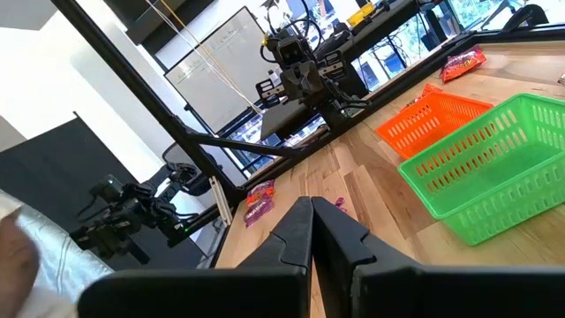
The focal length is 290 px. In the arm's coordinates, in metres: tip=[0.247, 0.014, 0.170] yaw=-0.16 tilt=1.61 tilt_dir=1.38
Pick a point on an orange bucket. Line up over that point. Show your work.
Orange bucket: pixel (442, 111)
Spot straight below the gripper: below the image
Gap right in the image ≈ 0.178 m
Gap up in the image ≈ 0.354 m
Image right, in the arm's axes = (cos(yaw), sin(yaw)) = (cos(-0.16), sin(-0.16)) = (0.987, -0.159)
Image up, in the arm's axes = (-sin(yaw), cos(yaw)) = (0.159, 0.987)
Move = gap right × image right + gap up × image up = 0.178 × (0.987, -0.159) + 0.354 × (0.159, 0.987) = (0.232, 0.321) m
Target = tip + move = (0.247, 0.014) + (0.232, 0.321) = (0.479, 0.335) m
Length of the move = √(0.232² + 0.321²) = 0.396 m
Already lined up (within 0.02 m)? 0.396 ≥ 0.02, so no
